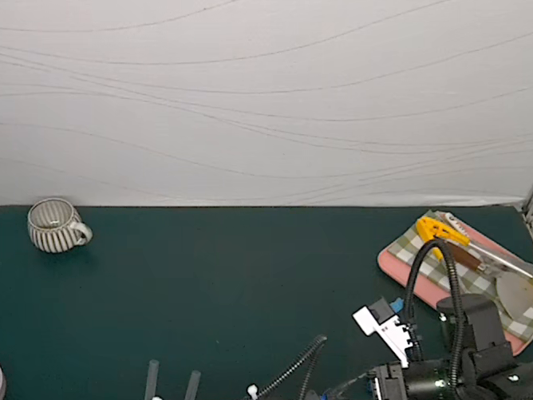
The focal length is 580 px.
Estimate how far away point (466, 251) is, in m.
1.15
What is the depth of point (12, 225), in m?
1.21
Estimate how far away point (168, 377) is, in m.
0.98
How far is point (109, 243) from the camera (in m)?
1.15
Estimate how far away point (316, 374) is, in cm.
64.3
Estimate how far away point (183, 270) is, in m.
1.18
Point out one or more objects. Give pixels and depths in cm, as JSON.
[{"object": "striped ceramic cup", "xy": [56, 227], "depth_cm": 110.5}, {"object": "pink plastic tray", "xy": [491, 241], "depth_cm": 116.8}]
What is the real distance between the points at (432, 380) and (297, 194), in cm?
62.4
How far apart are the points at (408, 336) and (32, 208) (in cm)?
75.3
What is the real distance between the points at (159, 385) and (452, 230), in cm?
65.5
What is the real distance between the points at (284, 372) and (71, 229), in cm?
68.6
